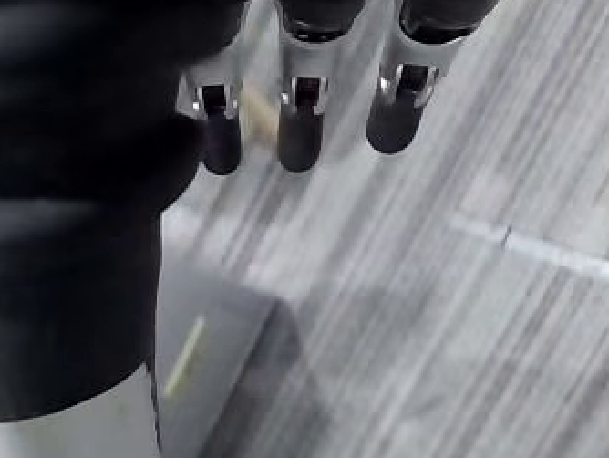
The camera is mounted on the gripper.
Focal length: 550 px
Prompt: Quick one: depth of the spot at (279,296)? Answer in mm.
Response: 740 mm.

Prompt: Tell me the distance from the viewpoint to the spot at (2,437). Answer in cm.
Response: 5.7 cm.

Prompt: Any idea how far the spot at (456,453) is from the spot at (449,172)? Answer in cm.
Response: 32.3 cm.

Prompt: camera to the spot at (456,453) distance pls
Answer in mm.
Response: 593 mm.

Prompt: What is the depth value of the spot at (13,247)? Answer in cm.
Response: 4.8 cm.

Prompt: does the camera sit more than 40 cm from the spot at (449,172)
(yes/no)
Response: Yes.

